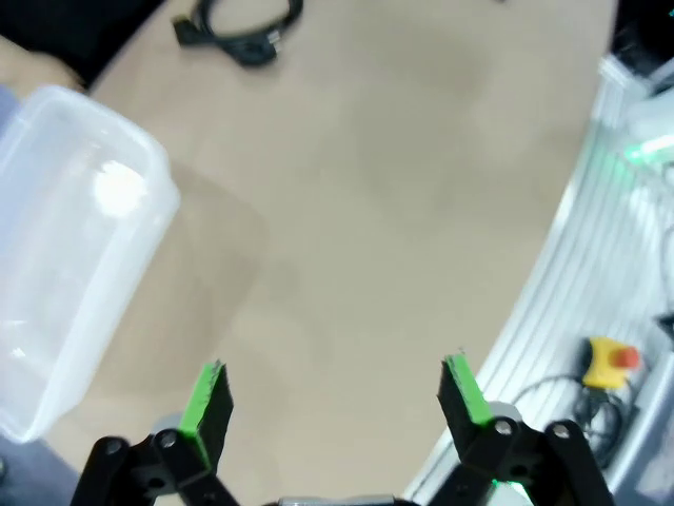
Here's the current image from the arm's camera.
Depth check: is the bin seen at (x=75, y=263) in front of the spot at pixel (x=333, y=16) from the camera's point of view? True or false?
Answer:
true
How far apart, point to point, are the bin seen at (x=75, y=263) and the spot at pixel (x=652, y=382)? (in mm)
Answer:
940 mm
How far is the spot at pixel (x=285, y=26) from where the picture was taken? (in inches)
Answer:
16.3 in
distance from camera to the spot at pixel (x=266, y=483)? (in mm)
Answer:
366 mm
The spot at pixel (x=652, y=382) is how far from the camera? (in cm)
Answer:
51.6 cm
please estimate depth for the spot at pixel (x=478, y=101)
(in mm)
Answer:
423 mm
